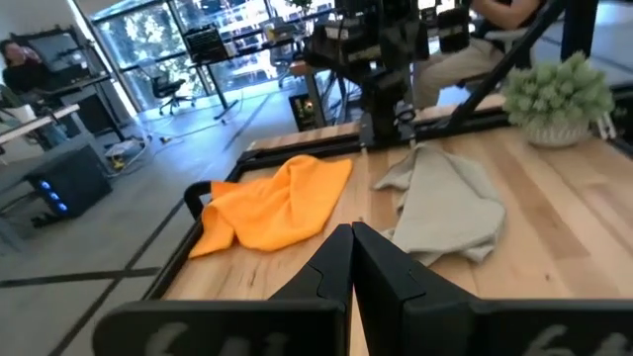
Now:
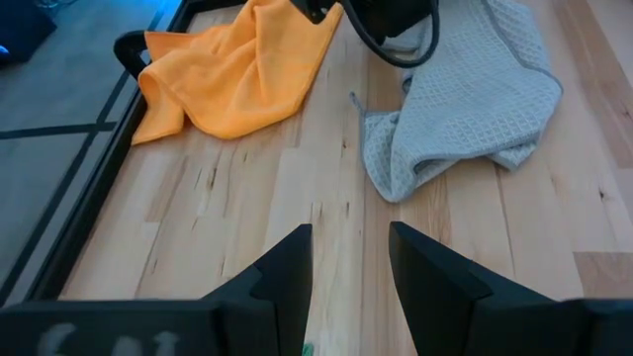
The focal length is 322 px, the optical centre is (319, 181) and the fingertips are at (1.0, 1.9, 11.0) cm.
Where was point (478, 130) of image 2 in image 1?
[451, 234]
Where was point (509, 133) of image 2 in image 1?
[473, 235]
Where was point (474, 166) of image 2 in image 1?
[453, 262]
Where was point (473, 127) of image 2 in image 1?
[447, 232]
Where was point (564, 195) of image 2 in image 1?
[520, 278]
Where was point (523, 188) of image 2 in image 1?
[489, 275]
